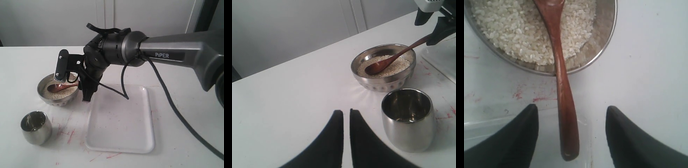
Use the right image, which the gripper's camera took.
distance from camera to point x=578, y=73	24.7 centimetres
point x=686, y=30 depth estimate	39.9 centimetres
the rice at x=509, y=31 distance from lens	15.4 centimetres
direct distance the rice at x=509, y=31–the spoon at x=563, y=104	8.1 centimetres
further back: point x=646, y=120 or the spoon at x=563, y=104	point x=646, y=120
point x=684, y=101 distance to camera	38.8 centimetres
